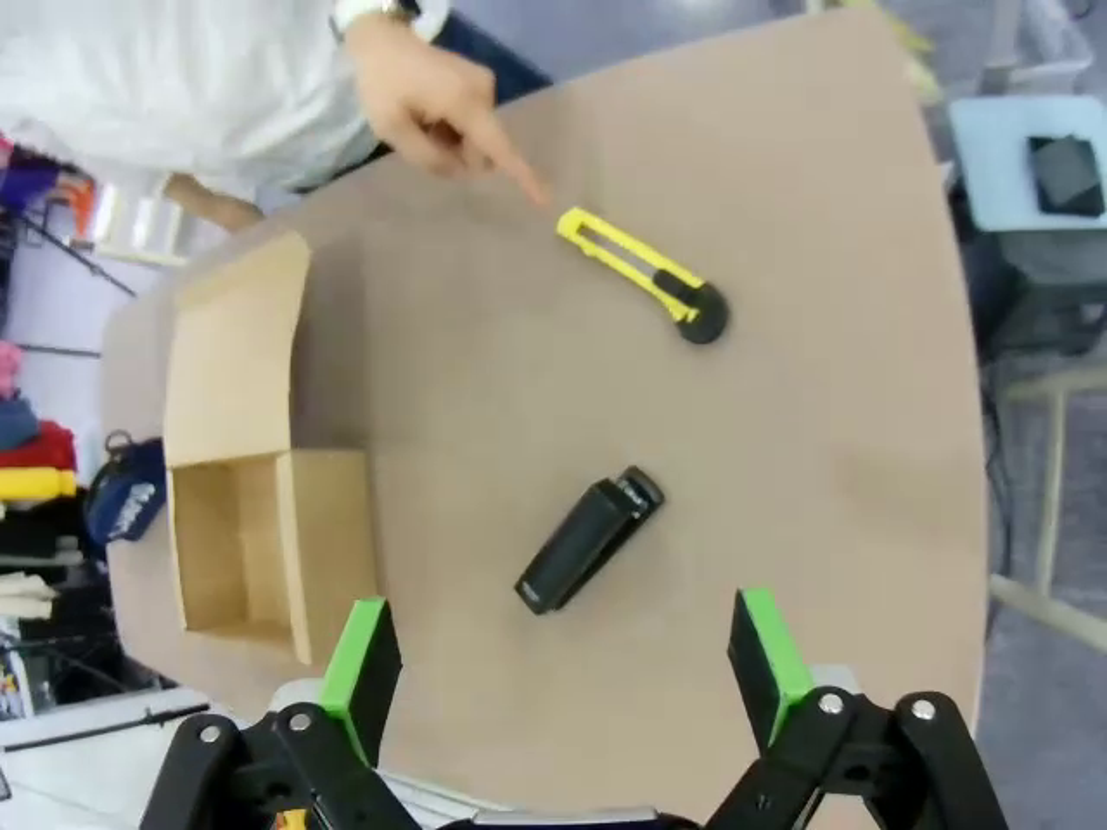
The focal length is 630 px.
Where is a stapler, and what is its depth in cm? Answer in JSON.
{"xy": [588, 540], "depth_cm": 38.7}
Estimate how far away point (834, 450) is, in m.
0.359
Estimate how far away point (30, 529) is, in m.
1.417
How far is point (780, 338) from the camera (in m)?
0.376
